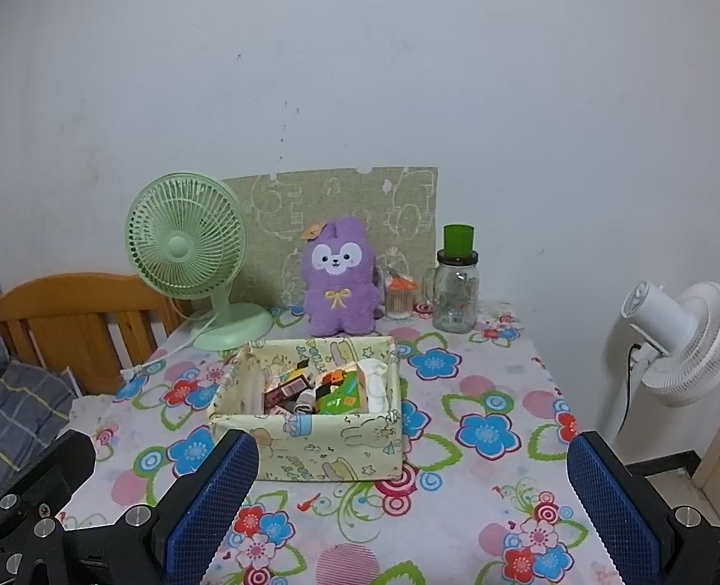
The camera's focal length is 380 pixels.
Ranking the surface at x=308, y=441 and the surface at x=342, y=211 by depth, the farther comes out as the surface at x=342, y=211.
Ranking the surface at x=659, y=423 and the white floor fan at x=683, y=341 by depth, the farther comes out as the surface at x=659, y=423.
Ranking the surface at x=497, y=374 and the surface at x=640, y=438 by depth, the farther comes out as the surface at x=640, y=438.
Judging by eye, the surface at x=668, y=336 is 58.1 cm from the camera.
The depth of the surface at x=221, y=114 is 69.2 cm.
distance from the white floor fan at x=683, y=341 to the surface at x=668, y=336 is roughly 3.7 cm
The distance of the surface at x=221, y=114 from the surface at x=308, y=441 is about 65.8 cm.
The surface at x=342, y=211 lies at a distance from the surface at x=659, y=423 of about 115.2 cm.
